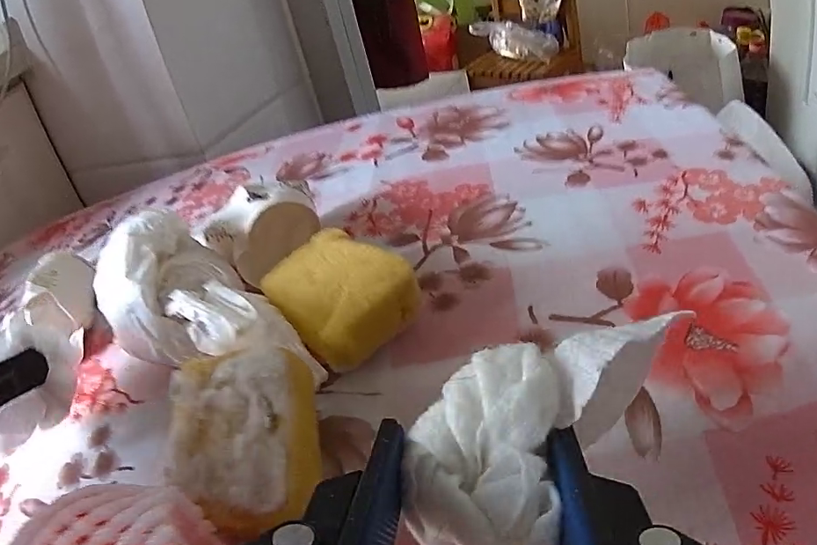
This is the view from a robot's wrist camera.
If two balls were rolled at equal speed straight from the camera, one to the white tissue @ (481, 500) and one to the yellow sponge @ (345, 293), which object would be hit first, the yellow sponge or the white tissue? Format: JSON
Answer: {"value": "the white tissue"}
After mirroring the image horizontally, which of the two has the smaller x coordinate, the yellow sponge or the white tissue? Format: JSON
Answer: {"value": "the white tissue"}
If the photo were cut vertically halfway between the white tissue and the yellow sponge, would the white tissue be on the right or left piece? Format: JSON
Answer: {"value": "right"}
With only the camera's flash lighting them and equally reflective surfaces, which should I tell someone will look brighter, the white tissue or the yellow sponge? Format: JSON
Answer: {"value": "the white tissue"}
